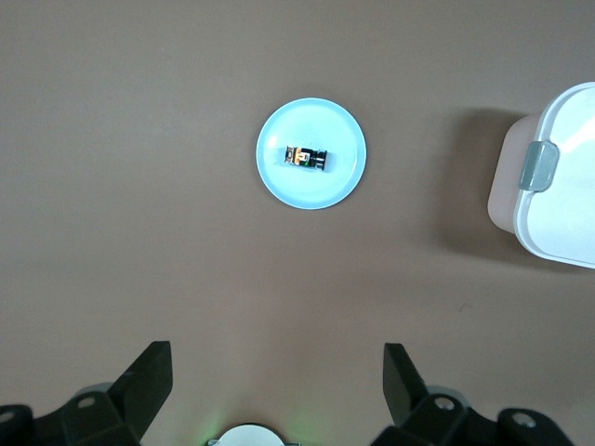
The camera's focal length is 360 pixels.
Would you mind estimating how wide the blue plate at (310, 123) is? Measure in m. 0.185 metres
